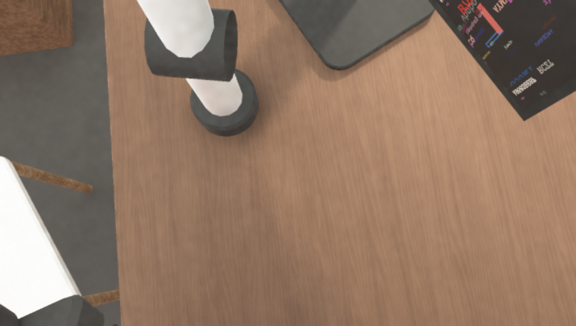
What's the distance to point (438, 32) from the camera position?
57.3 centimeters.
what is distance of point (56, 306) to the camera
24.3 centimeters.
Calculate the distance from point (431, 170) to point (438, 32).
18.0 centimeters.
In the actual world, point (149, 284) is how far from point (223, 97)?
23.8 centimeters.
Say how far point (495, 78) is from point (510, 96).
2.1 centimeters.
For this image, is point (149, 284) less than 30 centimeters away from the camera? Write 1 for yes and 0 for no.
0
